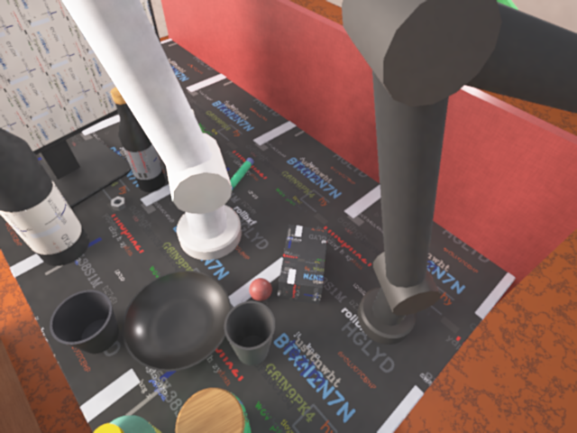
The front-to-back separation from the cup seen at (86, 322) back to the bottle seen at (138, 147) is 11.1 cm.
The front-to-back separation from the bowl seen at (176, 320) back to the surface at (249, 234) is 12.6 cm.
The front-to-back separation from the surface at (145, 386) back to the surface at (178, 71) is 57.8 cm.
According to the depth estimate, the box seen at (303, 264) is 63.0 cm from the camera.
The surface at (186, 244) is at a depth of 68.3 cm.
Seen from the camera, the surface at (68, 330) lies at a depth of 56.8 cm.
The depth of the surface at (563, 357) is 154.6 cm.
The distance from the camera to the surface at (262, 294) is 62.6 cm.
